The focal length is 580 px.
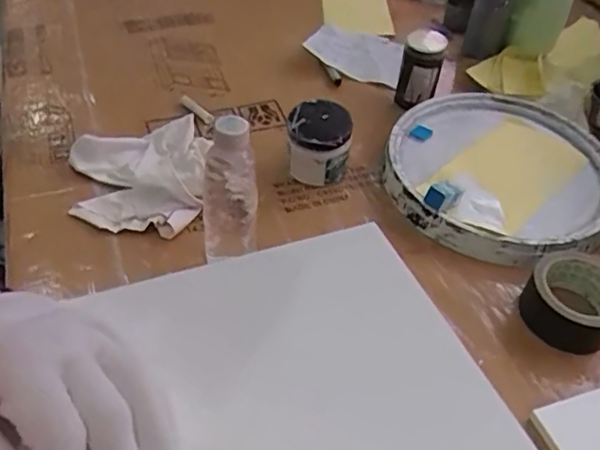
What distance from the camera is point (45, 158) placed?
0.755 metres

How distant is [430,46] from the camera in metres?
0.807

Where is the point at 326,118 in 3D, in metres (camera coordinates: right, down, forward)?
(0.031, -0.128, 0.697)

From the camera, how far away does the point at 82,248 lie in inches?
25.91

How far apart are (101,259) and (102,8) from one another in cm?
64.8

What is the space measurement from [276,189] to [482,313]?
0.941 ft

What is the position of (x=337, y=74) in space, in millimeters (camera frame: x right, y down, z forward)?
(58, -234, 898)

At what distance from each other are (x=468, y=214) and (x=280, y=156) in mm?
267

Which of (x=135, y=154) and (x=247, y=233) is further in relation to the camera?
(x=135, y=154)

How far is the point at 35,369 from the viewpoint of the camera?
0.263 metres

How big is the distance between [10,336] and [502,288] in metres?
0.523

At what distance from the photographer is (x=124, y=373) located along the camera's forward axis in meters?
0.281

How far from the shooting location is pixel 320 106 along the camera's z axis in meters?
0.718

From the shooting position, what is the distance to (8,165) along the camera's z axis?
743 mm

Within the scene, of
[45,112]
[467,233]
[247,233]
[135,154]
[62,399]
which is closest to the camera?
[62,399]

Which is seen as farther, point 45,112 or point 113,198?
point 45,112

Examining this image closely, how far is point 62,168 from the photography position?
28.97 inches

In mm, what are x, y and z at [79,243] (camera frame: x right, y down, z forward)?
(-253, 21, 662)

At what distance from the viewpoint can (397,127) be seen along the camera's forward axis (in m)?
0.731

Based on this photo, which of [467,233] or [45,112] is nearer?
[467,233]

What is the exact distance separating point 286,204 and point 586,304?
35.3 cm

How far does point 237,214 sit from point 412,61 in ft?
1.231

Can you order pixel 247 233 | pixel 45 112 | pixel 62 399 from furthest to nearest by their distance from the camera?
1. pixel 45 112
2. pixel 247 233
3. pixel 62 399
